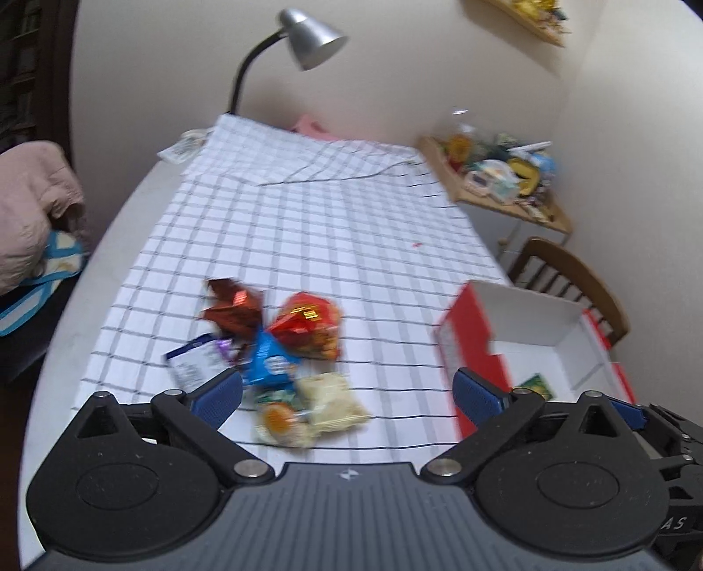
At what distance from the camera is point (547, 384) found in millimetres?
456

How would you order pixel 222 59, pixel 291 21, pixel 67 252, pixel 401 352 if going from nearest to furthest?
pixel 401 352 < pixel 291 21 < pixel 67 252 < pixel 222 59

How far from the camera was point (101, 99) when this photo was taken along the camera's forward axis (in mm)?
720

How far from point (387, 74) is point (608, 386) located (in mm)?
1054

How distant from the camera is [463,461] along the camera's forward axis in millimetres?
62

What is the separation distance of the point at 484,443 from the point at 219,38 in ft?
3.666

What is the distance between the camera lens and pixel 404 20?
774 mm

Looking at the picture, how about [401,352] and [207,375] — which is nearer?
[207,375]

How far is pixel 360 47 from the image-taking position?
0.828 m

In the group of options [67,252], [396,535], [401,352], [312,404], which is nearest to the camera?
[396,535]

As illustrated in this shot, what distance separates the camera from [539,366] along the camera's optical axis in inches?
19.49

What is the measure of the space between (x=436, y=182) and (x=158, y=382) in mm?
874

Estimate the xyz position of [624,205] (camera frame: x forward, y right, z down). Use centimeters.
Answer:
(83.2, 98.4, -31.1)

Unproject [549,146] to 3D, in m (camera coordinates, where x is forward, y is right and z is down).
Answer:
(1.145, 0.887, -0.641)

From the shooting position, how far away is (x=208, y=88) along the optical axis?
0.823 metres

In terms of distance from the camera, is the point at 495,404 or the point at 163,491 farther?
the point at 495,404

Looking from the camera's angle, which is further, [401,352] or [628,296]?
[628,296]

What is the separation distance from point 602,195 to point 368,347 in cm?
113.9

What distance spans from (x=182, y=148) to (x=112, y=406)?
844 millimetres

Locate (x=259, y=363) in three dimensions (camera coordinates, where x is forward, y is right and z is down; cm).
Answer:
(30.5, -8.6, 6.9)

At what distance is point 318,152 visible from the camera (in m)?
0.859

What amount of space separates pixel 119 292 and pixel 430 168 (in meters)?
0.887

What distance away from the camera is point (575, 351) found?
48.8cm
